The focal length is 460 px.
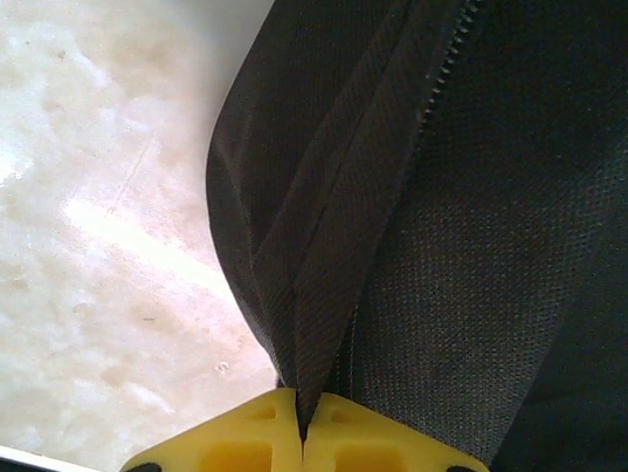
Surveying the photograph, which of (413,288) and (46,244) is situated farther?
(46,244)

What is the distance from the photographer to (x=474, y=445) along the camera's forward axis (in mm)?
107

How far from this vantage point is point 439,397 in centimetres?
10.2

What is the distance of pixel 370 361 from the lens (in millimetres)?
97

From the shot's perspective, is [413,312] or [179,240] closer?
[413,312]

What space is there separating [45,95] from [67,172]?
1.10 inches

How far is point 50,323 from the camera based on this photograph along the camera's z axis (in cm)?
19.3

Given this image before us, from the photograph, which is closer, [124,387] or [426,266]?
[426,266]

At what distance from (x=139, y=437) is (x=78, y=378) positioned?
0.161 feet

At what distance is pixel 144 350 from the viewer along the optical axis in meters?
0.211

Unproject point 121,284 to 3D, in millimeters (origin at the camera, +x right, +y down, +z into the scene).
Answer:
(-83, 21, 194)

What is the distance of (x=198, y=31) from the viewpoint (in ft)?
0.528

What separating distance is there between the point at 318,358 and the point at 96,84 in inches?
5.26

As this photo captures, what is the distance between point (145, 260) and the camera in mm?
192

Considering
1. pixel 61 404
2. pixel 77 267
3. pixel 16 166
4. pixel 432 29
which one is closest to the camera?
pixel 432 29

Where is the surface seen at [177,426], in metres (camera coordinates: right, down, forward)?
(-0.072, 0.100, 0.236)

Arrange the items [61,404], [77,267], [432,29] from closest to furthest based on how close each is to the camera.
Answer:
[432,29]
[77,267]
[61,404]

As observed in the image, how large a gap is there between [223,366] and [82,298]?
7.5 cm

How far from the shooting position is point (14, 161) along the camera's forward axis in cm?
16.2

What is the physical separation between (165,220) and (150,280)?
2.9cm

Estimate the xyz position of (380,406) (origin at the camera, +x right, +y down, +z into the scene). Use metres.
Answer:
(0.015, 0.037, 0.100)

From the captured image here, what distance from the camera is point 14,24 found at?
0.478 ft

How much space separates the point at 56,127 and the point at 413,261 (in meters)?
0.138
